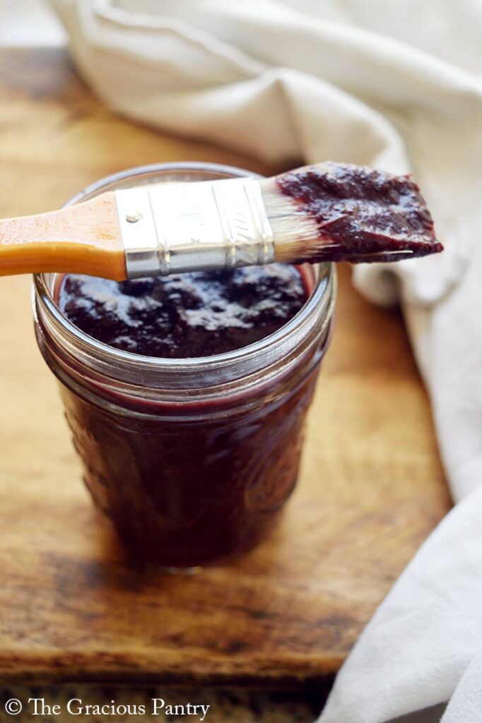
the metal ferrule of brush at (193,226) to the glass mason jar at (186,418) dist (millimetres):
46
viewer distance to the glass mason jar at (186,418) (millimetres):
286
depth at the blueberry bbq sauce at (194,435) (millimetres):
293
nearest pick (the white brush bristle at (288,224), pixel (412,271)):
white brush bristle at (288,224)
the metal ferrule of brush at (193,226) z-depth (millimetres):
273
pixel (338,496) depth value (millimetres):
367
the jar rim at (168,363)-to-pixel (205,544) depth gap (millimetres):
69
dist the jar rim at (168,363) to the blueberry bbq sauce at (194,435) (millimetres):
27
